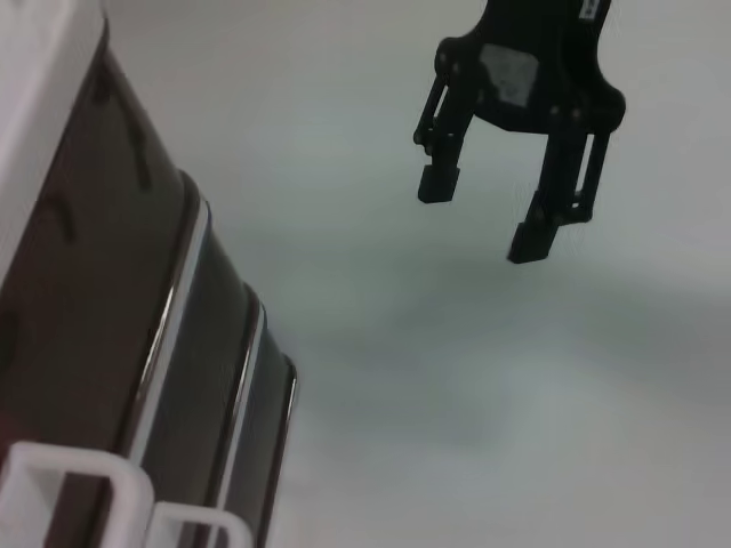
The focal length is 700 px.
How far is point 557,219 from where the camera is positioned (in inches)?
12.72

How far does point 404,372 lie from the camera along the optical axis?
0.401 metres

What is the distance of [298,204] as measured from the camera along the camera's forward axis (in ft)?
1.527

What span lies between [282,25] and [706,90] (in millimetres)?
300

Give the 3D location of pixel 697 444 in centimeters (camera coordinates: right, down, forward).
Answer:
(17.3, 8.5, 36.7)

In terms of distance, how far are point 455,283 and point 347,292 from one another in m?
0.065

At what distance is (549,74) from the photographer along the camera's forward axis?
1.006 feet

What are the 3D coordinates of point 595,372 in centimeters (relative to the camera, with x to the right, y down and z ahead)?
(12.7, 5.0, 38.7)

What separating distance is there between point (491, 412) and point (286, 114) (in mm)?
257

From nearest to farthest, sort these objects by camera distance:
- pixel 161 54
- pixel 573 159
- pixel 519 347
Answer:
1. pixel 573 159
2. pixel 519 347
3. pixel 161 54

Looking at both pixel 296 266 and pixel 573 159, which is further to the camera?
pixel 296 266

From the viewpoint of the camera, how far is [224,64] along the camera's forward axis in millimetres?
525

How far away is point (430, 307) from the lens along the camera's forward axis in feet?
1.361

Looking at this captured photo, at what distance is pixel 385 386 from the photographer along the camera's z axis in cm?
39.9

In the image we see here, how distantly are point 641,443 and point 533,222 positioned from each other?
0.138 m

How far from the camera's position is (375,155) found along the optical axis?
1.564 ft

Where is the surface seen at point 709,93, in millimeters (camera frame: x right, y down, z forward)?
(215, -118, 440)

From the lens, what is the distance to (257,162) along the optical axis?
0.488m

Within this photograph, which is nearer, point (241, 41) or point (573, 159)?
point (573, 159)

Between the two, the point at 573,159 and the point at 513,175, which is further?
the point at 513,175

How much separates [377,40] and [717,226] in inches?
10.54

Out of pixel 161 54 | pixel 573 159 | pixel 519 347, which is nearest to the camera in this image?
pixel 573 159

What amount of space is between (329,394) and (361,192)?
13.9 cm
